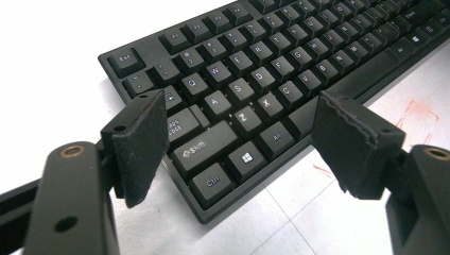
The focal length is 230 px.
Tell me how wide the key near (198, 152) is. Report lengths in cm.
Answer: 1.7 cm
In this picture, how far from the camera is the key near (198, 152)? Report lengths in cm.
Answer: 13.0 cm
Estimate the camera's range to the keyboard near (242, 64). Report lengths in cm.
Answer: 15.9 cm
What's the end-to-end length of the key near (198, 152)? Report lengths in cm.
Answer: 3.8 cm
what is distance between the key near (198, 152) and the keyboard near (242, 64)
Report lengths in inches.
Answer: 2.7 in
